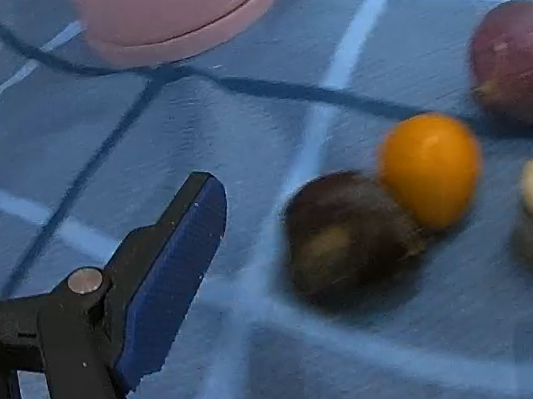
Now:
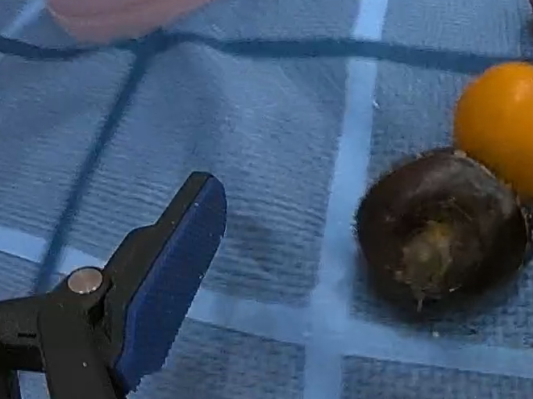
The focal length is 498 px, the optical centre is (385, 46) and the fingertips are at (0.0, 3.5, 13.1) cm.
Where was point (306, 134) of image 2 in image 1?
[269, 155]
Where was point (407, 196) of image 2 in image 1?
[313, 205]
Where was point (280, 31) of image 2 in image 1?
[266, 74]
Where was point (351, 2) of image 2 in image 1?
[328, 57]
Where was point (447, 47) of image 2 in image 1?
[400, 101]
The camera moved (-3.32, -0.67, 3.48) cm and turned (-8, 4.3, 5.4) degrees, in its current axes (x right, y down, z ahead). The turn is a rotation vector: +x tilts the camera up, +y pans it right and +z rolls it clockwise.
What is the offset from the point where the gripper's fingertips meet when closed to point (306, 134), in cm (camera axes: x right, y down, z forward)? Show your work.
Match in image 1: (269, 155)
Lens distortion: small
With the camera's turn undone = (269, 155) rotated by (8, -4.3, -5.4) degrees = (239, 97)
Shift in x = 239 - 306 = -67 px
Pixels from centre = 239 - 385 = -146 px
Depth = (focal length * move right - pixels from centre * move ahead) / shift = (498 * (-3.32) - (-146) * 3.48) / (-67) = (-1653.36 - (-508.08)) / (-67) = -1145.28 / (-67) = 17.1 cm
Right of the camera = (x - centre x) * depth / focal length = (306 - 385) * 17.1 / 498 = -2.7 cm
Down from the camera = (y - centre y) * depth / focal length = (134 - 46) * 17.1 / 498 = 3.0 cm
Offset = (right, down, depth) - fingertips = (-2.7, 3.0, 17.1) - (0.0, 3.5, 13.1) = (-2.7, -0.5, 4.0) cm
Would the fingertips close on that exact spot? no
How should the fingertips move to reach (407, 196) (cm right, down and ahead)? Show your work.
Match in image 1: (313, 205)
Lens distortion: small
With the camera's turn undone = (313, 205) rotated by (8, -4.3, -5.4) degrees = (289, 140)
Shift in x = 289 - 407 = -118 px
Pixels from centre = 289 - 385 = -96 px
Depth = (focal length * move right - pixels from centre * move ahead) / shift = (498 * (-3.32) - (-96) * 3.48) / (-118) = (-1653.36 - (-334.08)) / (-118) = -1319.28 / (-118) = 11.2 cm
Right of the camera = (x - centre x) * depth / focal length = (407 - 385) * 11.2 / 498 = 0.5 cm
Down from the camera = (y - centre y) * depth / focal length = (196 - 46) * 11.2 / 498 = 3.4 cm
Offset = (right, down, depth) - fingertips = (0.5, 3.4, 11.2) - (0.0, 3.5, 13.1) = (0.5, -0.1, -1.9) cm
Would the fingertips close on that exact spot? yes
